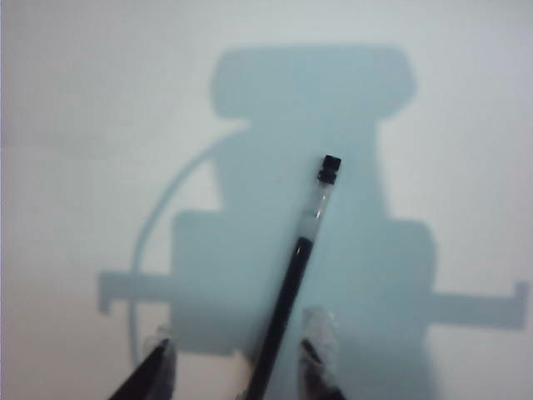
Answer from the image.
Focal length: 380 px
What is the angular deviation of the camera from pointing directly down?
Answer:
9 degrees
